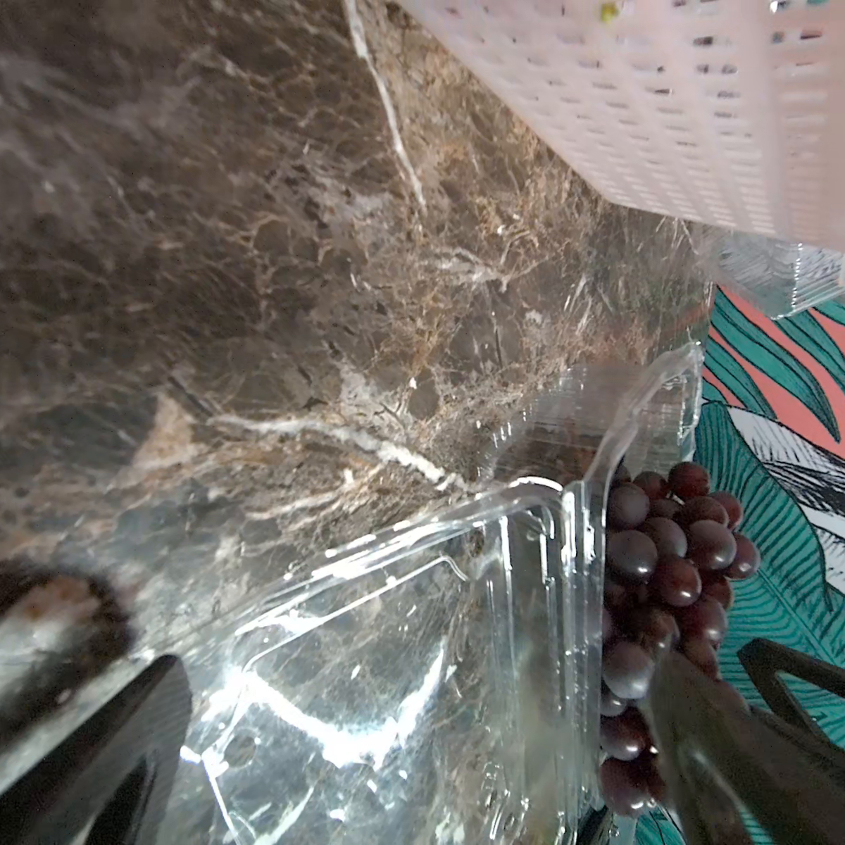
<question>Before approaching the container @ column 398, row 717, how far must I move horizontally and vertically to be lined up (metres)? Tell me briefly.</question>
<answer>0.005 meters to the left and 0.092 meters down.</answer>
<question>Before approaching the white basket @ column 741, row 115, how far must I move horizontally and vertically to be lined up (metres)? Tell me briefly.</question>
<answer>0.072 meters to the right and 0.095 meters up.</answer>
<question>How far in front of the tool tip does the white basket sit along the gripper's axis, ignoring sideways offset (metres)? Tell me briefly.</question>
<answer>0.058 meters.</answer>
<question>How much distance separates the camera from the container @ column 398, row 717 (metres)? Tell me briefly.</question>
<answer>About 0.181 meters from the camera.</answer>
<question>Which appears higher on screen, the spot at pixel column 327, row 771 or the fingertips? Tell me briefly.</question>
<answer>In the 2D image, the fingertips appear higher than the spot at pixel column 327, row 771.</answer>
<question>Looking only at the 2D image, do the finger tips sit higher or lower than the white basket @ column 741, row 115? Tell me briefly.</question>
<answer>The finger tips are lower in the 2D image.</answer>
